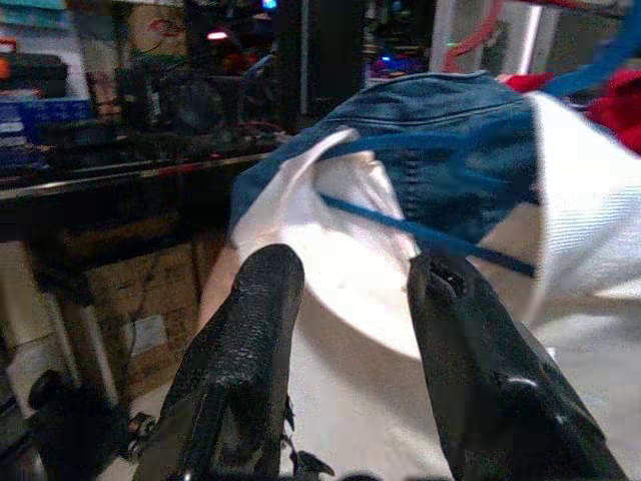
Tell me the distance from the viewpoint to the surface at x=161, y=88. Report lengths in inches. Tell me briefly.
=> From the lens, the surface at x=161, y=88 is about 33.2 in away.
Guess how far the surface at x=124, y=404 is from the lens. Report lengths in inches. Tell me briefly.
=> Looking through the camera, the surface at x=124, y=404 is about 39.1 in away.
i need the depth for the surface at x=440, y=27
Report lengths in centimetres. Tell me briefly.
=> Along the camera's viewing axis, the surface at x=440, y=27 is 100.5 cm out.
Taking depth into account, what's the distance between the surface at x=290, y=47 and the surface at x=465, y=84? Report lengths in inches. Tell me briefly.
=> The surface at x=465, y=84 lies at a distance from the surface at x=290, y=47 of about 25.1 in.
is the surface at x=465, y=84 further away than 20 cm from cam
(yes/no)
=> yes
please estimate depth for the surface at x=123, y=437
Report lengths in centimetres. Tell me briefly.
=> The distance from the camera to the surface at x=123, y=437 is 90.1 cm.
